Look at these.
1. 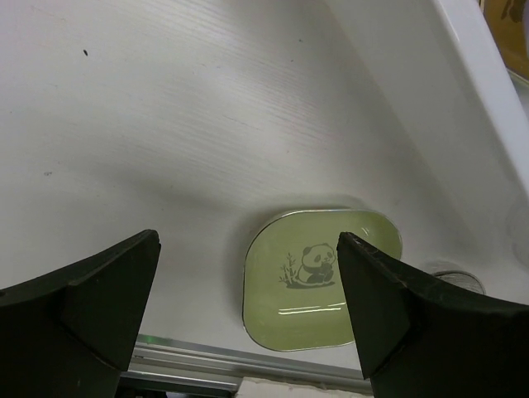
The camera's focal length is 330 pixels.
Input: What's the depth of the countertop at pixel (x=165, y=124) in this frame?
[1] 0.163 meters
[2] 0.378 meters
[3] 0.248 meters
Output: 3
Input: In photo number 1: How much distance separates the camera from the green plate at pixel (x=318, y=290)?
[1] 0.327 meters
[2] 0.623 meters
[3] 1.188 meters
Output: 1
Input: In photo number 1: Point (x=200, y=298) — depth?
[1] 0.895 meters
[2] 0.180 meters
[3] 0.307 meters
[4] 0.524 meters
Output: 3
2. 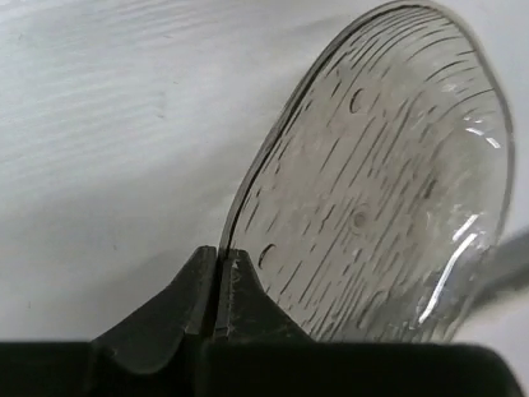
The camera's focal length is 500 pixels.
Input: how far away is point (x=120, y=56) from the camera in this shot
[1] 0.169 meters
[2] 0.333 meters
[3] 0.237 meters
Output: 1
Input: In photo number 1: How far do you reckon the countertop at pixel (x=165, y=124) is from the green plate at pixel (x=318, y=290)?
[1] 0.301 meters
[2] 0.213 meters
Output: 2
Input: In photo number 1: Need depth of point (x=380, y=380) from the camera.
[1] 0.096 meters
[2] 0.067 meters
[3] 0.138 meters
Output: 1
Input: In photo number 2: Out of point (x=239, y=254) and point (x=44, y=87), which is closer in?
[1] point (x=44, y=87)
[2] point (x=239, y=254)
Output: 2
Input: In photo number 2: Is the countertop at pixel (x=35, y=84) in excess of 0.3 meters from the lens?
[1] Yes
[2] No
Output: 2
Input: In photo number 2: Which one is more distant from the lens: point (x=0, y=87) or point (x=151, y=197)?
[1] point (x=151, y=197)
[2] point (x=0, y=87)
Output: 1
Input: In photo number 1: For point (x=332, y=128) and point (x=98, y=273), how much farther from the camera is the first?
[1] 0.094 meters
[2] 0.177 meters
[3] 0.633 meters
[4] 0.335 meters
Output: 2
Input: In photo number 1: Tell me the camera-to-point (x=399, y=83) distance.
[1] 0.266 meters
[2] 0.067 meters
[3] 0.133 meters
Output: 1
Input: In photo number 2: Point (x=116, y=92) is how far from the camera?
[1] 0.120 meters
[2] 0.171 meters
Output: 2
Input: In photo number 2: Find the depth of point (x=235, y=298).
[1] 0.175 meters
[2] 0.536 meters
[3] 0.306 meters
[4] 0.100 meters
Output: 4
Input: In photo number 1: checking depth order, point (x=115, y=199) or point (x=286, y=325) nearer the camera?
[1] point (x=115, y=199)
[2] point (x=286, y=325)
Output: 1
